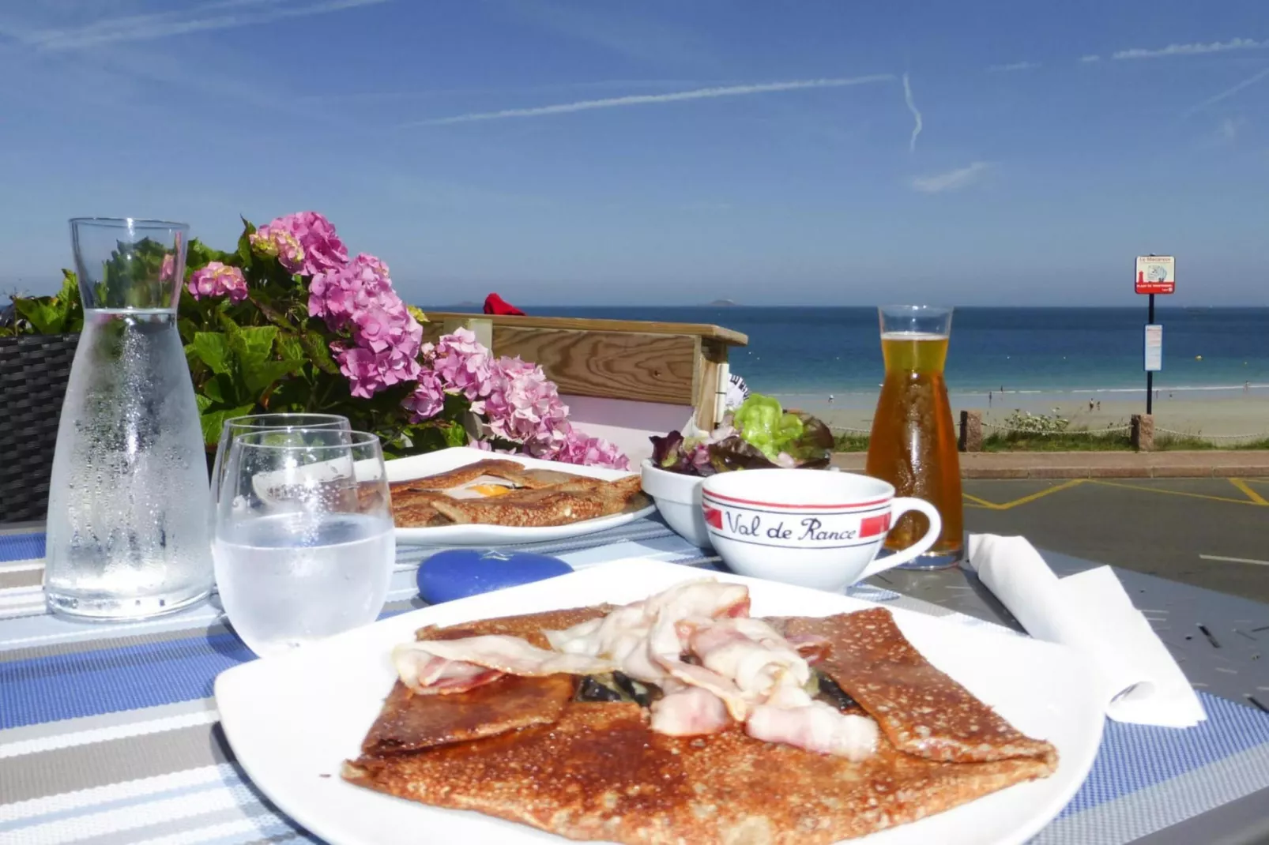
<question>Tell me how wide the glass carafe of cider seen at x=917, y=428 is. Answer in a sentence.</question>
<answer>In reality, the glass carafe of cider seen at x=917, y=428 is 62 mm wide.</answer>
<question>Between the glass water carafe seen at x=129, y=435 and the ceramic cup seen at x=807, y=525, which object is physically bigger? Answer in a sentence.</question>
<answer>Between the glass water carafe seen at x=129, y=435 and the ceramic cup seen at x=807, y=525, the bigger item is the glass water carafe.</answer>
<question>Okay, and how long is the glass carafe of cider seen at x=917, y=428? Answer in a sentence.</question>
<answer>Measured end to end, the glass carafe of cider seen at x=917, y=428 is approximately 198 mm.</answer>
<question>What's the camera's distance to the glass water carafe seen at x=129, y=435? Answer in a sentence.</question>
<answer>In camera coordinates, the glass water carafe seen at x=129, y=435 has a depth of 821 mm.</answer>
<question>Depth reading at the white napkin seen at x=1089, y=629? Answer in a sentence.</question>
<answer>The distance between the lens and the white napkin seen at x=1089, y=629 is 767 mm.</answer>
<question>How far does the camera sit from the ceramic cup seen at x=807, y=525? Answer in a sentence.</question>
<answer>Measured from the camera, the ceramic cup seen at x=807, y=525 is 867 mm away.</answer>
